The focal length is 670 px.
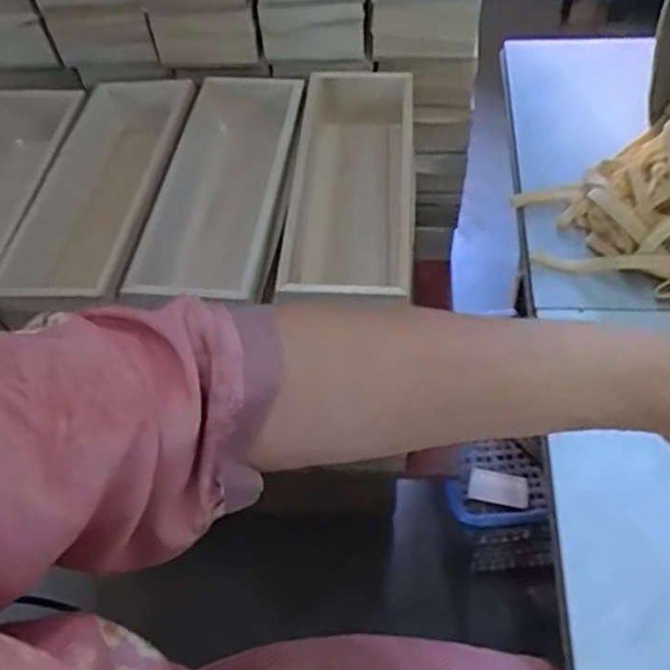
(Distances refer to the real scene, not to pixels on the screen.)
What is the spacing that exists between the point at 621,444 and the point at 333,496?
0.643 metres

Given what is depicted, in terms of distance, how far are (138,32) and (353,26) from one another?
21.4 centimetres

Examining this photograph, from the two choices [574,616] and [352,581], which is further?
[352,581]

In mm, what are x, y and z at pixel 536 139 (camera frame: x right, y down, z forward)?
(251, -242, 823)

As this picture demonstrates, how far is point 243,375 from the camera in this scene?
0.959 ft

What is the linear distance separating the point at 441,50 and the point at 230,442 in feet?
1.668

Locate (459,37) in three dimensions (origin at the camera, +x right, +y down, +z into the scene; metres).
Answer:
(0.121, -0.290, 0.647)

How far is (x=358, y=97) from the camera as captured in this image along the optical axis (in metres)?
0.663

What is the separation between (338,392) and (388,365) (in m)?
0.026

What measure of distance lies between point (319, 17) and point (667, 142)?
0.338 m

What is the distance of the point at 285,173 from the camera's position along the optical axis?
593 mm

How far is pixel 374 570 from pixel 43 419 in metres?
0.937

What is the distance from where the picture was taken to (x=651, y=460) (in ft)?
1.586

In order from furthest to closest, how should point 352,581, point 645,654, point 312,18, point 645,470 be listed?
point 352,581 → point 312,18 → point 645,470 → point 645,654

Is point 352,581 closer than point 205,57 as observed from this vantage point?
No

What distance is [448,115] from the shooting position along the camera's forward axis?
2.364ft

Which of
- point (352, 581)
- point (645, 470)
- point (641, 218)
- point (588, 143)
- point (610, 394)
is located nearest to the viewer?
point (610, 394)

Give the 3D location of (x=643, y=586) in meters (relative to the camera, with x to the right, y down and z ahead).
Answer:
(0.206, 0.168, 0.443)

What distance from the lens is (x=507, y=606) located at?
1.053 meters

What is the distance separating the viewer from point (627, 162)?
58.9 cm

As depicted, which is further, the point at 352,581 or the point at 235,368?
the point at 352,581

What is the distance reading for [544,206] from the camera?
0.636 metres

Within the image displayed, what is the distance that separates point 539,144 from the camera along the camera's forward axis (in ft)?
2.708
